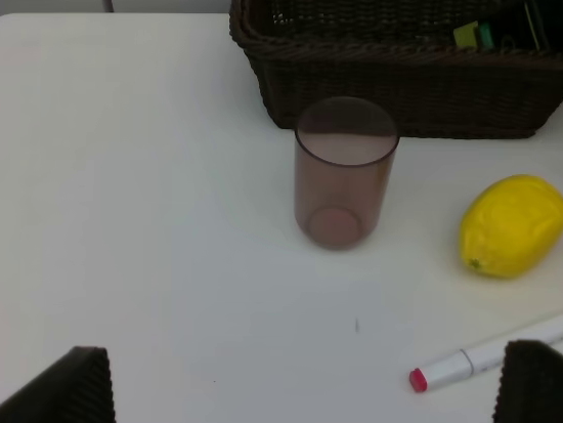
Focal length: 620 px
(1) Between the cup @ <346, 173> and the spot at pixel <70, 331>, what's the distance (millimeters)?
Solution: 207 millimetres
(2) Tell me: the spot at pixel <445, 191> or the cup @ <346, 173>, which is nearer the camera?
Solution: the cup @ <346, 173>
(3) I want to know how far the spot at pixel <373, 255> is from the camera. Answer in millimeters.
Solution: 454 millimetres
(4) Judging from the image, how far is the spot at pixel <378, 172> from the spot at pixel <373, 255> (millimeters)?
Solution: 87 millimetres
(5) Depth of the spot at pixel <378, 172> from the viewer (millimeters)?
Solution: 388 millimetres
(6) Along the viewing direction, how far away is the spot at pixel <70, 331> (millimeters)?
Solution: 410 millimetres
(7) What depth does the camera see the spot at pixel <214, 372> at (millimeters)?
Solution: 392 millimetres
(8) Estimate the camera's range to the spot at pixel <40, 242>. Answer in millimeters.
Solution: 457 millimetres
